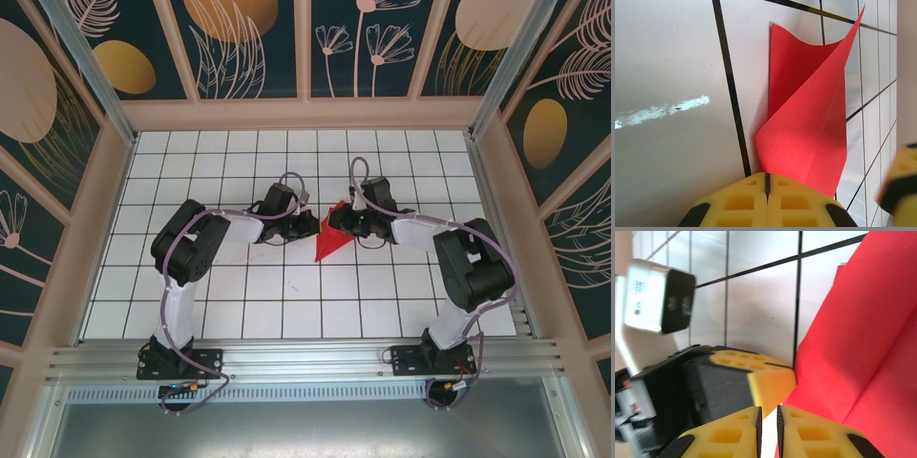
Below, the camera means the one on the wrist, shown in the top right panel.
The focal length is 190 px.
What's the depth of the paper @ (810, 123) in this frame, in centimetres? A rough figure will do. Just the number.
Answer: 12
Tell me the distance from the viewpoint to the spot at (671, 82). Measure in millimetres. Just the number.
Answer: 65
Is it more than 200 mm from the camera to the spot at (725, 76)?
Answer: No.
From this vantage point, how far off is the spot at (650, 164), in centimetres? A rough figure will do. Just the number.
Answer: 6
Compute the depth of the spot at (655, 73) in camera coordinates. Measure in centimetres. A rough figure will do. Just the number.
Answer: 6
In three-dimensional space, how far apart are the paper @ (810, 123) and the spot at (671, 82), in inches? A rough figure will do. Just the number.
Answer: 3
